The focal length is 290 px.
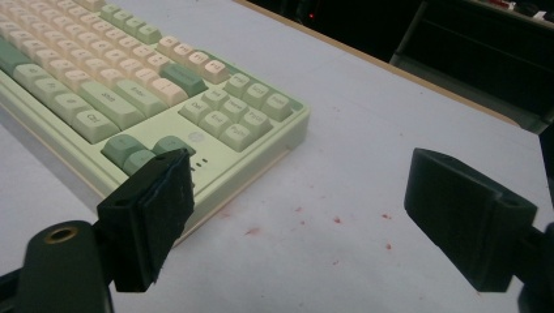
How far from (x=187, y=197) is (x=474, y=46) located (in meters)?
1.72

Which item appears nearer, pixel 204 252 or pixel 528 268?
pixel 528 268

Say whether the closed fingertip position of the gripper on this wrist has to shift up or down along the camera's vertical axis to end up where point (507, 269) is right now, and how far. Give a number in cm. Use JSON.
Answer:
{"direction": "down", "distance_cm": 2.1}

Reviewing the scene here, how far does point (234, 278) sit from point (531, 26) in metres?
1.29

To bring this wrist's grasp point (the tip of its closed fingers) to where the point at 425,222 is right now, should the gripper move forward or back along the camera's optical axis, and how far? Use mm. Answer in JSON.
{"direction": "back", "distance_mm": 23}

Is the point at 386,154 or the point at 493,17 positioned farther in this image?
the point at 493,17

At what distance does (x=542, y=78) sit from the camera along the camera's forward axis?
1.29m

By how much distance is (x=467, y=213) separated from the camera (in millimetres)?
74

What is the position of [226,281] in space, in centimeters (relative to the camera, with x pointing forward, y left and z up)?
(14.6, 2.6, -6.5)

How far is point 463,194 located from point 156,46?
270 millimetres

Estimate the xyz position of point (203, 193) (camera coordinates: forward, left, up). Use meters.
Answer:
(0.157, 0.041, -0.021)

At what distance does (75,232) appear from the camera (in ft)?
0.21

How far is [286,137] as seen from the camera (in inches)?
8.50

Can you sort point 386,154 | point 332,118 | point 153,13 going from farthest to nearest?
point 153,13 > point 332,118 > point 386,154

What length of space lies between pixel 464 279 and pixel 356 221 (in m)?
0.08

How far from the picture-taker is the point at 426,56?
1.50 meters

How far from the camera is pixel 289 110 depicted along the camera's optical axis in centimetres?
22.0

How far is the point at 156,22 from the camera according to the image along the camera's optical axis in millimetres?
376

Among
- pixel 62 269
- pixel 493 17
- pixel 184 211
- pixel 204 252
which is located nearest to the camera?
pixel 62 269

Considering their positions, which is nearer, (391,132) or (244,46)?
(391,132)

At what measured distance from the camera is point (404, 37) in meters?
1.50

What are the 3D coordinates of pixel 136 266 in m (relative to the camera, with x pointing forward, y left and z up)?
(0.066, 0.033, -0.026)

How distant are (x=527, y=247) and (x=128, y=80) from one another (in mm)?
233

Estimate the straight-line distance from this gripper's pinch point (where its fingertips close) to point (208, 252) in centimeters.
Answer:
7.8

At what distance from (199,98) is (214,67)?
0.118 ft

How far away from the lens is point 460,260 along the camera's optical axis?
0.08m

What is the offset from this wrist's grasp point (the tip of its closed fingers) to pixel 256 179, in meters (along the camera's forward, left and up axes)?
(0.092, 0.023, -0.010)
